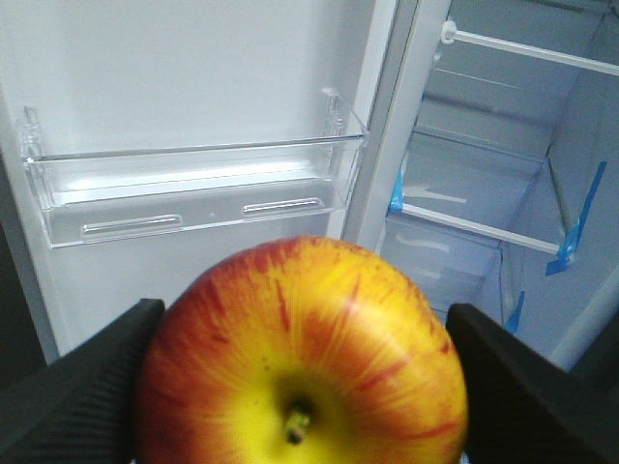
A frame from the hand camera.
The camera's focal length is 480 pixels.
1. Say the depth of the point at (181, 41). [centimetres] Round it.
The point at (181, 41) has a depth from the camera of 39 centimetres.
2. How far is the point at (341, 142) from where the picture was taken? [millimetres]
The camera sees the point at (341, 142) at a depth of 432 millimetres.
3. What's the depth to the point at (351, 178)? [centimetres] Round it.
The z-distance from the camera to the point at (351, 178) is 50 centimetres.
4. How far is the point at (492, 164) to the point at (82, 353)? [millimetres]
The point at (82, 353) lies at a distance from the point at (492, 164) of about 1088 millimetres.
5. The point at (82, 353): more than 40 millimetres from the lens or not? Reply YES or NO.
YES
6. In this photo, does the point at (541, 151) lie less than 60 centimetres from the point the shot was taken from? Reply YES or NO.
NO
